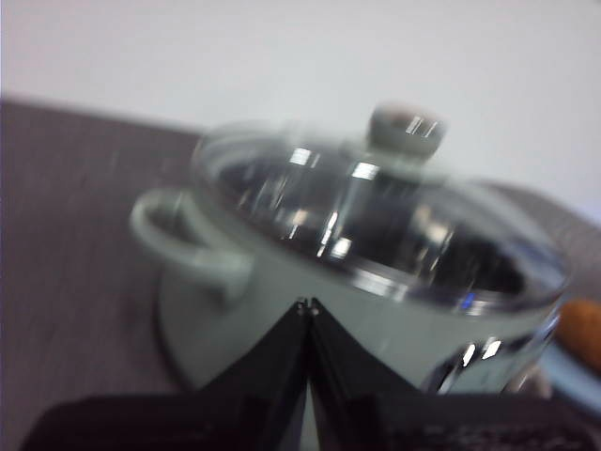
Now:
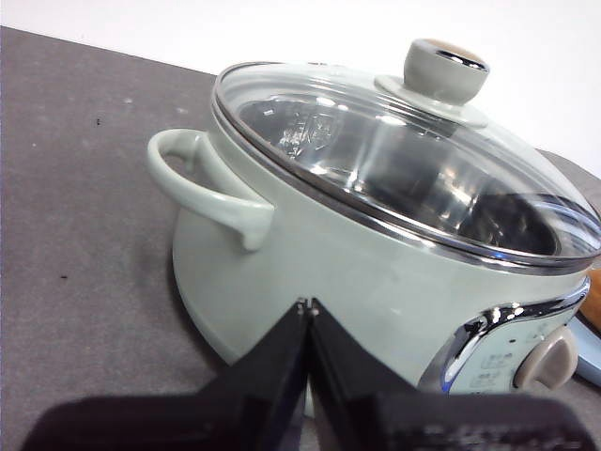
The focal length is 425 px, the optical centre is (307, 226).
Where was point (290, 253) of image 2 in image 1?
[270, 306]
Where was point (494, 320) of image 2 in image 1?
[468, 359]
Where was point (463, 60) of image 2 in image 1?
[423, 118]
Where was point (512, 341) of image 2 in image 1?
[489, 381]
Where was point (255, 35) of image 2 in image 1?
[236, 93]
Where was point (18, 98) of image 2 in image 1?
[4, 163]
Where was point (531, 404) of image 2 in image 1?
on the gripper
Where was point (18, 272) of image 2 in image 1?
[2, 338]
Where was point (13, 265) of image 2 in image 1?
out of view
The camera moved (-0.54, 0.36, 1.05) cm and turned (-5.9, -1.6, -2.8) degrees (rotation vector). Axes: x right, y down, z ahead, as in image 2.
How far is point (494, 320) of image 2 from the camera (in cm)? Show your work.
In image 1: (468, 359)
Lens distortion: small
Corrected for the turn = (468, 359) rotated by (5.9, 1.6, 2.8) degrees = (472, 321)
Disparity in x = 472 - 494 = -22 px
Pixels from centre = 472 - 307 = 165 px
Depth = (focal length × move right - pixels from centre × move ahead) / disparity = (425 × (-0.54) - 165 × 1.05) / (-22) = (-229.5 - 173.25) / (-22) = -402.75 / (-22) = 18.3 cm
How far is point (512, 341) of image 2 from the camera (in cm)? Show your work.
In image 1: (489, 381)
Lens distortion: small
Corrected for the turn = (489, 381) rotated by (5.9, 1.6, 2.8) degrees = (490, 343)
Disparity in x = 490 - 512 = -22 px
Pixels from centre = 490 - 307 = 183 px
Depth = (focal length × move right - pixels from centre × move ahead) / disparity = (425 × (-0.54) - 183 × 1.05) / (-22) = (-229.5 - 192.15) / (-22) = -421.65 / (-22) = 19.2 cm
